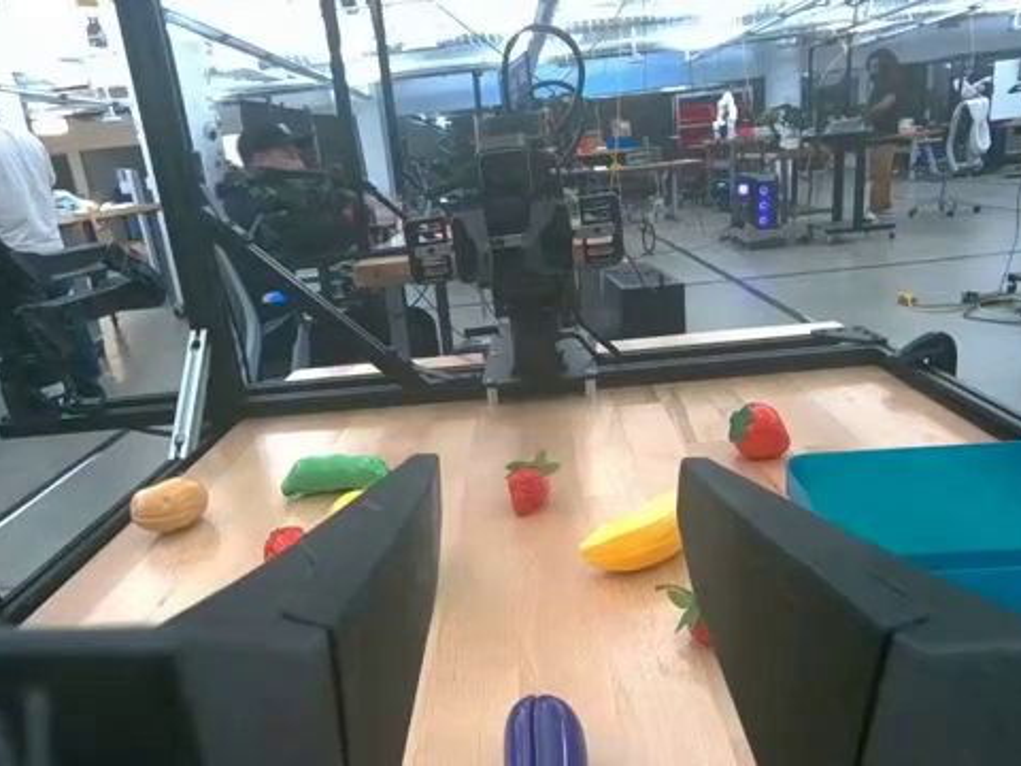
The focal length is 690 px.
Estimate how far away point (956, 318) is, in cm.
353.8
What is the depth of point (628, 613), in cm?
39.5
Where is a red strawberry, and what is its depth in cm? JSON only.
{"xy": [530, 486], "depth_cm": 51.7}
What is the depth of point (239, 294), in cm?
78.6
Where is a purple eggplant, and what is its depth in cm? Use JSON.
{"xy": [539, 730], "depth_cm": 27.9}
